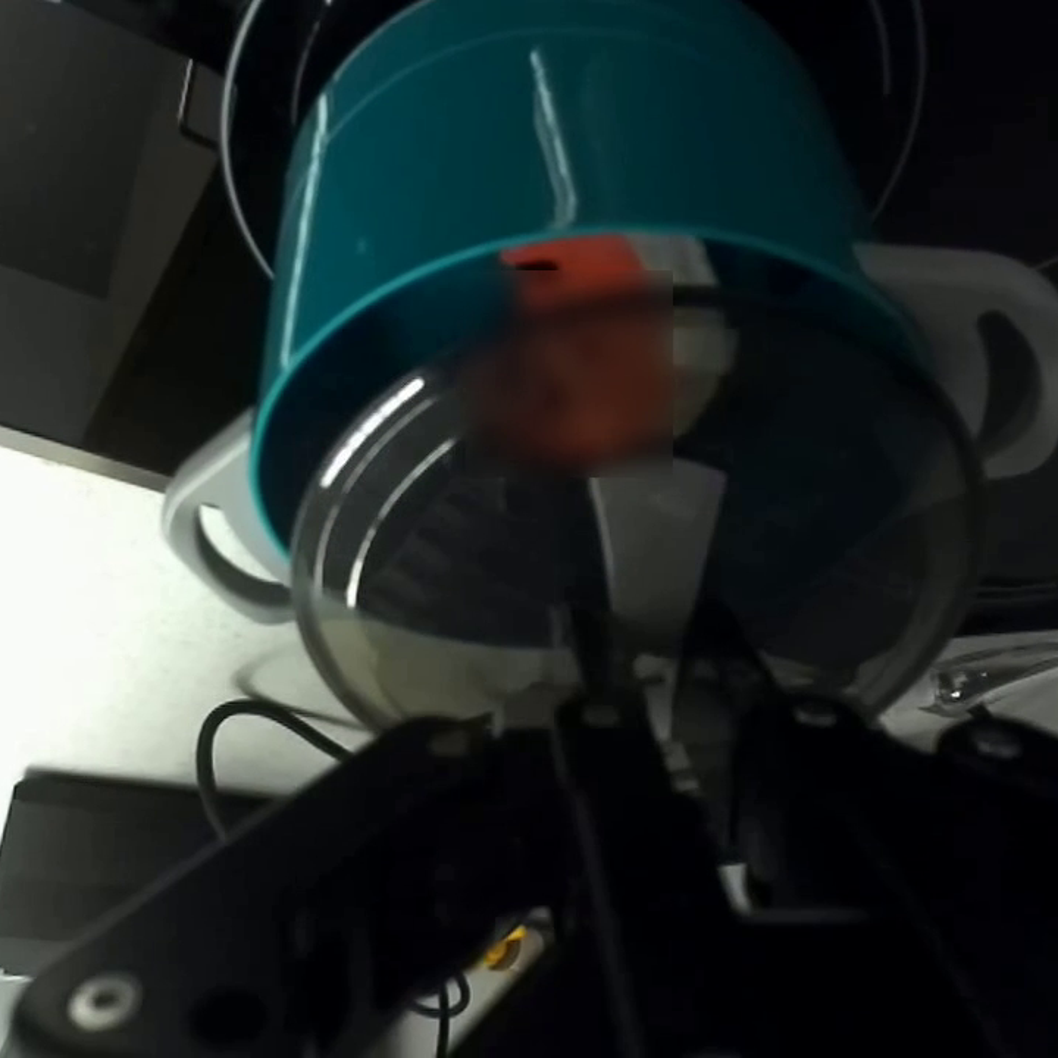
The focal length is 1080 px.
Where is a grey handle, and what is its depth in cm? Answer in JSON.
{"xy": [210, 482], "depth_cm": 18.0}
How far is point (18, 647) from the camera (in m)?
0.403
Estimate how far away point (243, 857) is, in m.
0.101
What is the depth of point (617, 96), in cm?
15.4
